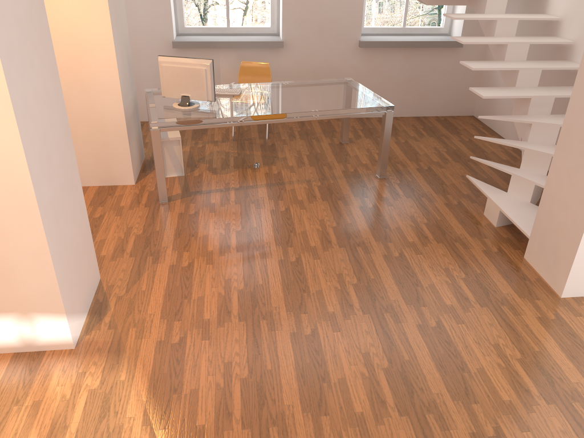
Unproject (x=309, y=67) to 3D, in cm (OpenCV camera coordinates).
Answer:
(23, -193, 642)

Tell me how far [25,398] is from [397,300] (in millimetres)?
2259

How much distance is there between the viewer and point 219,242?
4002mm

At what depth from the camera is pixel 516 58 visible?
490 cm

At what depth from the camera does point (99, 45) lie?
4238 millimetres

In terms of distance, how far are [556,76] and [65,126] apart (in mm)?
4691

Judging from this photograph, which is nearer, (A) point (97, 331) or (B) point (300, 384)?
(B) point (300, 384)

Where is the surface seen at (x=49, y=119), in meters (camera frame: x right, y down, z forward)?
(-1.29, -0.53, 2.69)

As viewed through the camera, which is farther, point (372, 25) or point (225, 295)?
point (372, 25)

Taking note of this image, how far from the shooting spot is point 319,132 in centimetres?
629

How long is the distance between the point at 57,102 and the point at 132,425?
5.82 ft

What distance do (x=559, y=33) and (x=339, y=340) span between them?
409cm

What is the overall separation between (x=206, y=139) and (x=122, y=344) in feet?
11.3

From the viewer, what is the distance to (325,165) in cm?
538

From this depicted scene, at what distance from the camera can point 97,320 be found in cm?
317

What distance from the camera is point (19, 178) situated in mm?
2410

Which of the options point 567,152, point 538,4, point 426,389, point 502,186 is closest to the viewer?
point 426,389

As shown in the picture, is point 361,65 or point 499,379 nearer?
point 499,379

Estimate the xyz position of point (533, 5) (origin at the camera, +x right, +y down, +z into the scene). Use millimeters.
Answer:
(2635, -2330, 5517)

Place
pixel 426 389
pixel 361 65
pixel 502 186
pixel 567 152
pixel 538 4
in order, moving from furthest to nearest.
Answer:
1. pixel 361 65
2. pixel 538 4
3. pixel 502 186
4. pixel 567 152
5. pixel 426 389

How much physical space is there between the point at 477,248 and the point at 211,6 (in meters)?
5.92

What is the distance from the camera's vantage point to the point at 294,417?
256 cm

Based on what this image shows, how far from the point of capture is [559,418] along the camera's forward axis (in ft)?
8.48
